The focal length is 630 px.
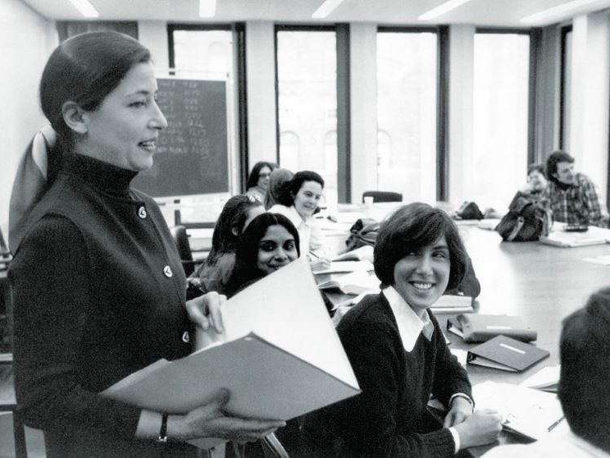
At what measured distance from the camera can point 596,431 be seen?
2.75 ft

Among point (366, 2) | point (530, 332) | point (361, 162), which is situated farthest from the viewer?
point (361, 162)

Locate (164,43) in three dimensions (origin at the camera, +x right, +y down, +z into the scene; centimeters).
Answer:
(-175, -231, 783)

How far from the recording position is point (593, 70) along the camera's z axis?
7654 millimetres

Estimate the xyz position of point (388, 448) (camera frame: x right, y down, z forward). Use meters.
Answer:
(0.18, 0.48, 1.37)

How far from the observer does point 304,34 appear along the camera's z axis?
323 inches

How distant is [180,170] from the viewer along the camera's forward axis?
20.1 feet

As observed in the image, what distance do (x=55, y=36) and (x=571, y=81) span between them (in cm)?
650

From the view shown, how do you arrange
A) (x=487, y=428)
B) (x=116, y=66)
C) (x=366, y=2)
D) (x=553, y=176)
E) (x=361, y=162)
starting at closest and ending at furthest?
(x=116, y=66) < (x=487, y=428) < (x=553, y=176) < (x=366, y=2) < (x=361, y=162)

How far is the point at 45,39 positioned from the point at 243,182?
9.49 feet

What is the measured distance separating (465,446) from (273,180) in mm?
3325

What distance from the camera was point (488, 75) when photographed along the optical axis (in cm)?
865

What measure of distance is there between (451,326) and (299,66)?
6.52m

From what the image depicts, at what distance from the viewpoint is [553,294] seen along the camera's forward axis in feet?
9.10

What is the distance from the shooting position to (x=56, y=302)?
921 millimetres

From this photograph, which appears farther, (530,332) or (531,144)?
(531,144)

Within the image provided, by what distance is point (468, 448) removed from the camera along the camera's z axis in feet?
4.64

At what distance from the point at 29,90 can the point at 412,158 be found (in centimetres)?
487

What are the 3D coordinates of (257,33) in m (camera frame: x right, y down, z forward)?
(-0.59, -2.46, 7.90)

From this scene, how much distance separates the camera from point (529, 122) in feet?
28.5

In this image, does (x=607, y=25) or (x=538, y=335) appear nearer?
(x=538, y=335)

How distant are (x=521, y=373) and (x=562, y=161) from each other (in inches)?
161

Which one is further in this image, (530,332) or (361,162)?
(361,162)
